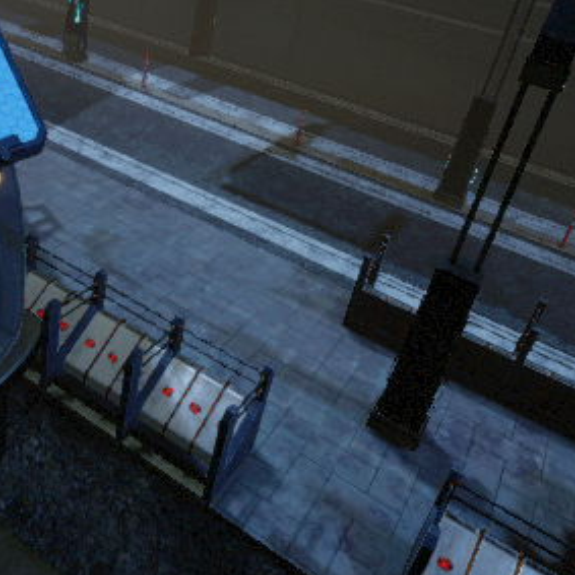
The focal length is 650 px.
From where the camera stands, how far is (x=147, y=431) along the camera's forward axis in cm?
760

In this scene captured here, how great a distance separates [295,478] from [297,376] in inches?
65.8

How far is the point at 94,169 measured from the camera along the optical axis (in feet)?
41.7

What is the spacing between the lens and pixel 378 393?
9.43 meters

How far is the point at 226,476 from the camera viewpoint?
7457 mm

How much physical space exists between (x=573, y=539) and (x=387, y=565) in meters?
2.36

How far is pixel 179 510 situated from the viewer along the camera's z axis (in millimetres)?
7402

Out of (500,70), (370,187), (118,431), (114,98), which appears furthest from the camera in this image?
(500,70)

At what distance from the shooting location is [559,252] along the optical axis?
1438cm

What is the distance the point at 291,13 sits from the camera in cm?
1947

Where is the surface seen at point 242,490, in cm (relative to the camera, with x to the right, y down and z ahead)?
(-56, 217, 756)

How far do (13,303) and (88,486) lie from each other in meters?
2.60

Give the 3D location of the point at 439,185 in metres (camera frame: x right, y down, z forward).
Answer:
(3.26, -2.35, 14.89)

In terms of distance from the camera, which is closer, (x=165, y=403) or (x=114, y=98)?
(x=165, y=403)

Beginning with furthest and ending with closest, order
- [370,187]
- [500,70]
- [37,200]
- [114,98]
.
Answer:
[500,70] > [114,98] > [370,187] > [37,200]

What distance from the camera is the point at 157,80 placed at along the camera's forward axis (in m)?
18.0

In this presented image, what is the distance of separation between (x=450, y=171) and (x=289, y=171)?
136 inches

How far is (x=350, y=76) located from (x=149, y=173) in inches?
357

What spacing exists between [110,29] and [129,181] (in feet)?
38.2

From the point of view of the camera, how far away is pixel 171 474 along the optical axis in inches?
292

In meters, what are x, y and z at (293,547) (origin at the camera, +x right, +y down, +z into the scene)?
(-0.02, 2.59, 7.19)

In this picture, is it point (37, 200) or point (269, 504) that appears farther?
point (37, 200)

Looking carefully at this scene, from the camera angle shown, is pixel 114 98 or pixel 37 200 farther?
pixel 114 98
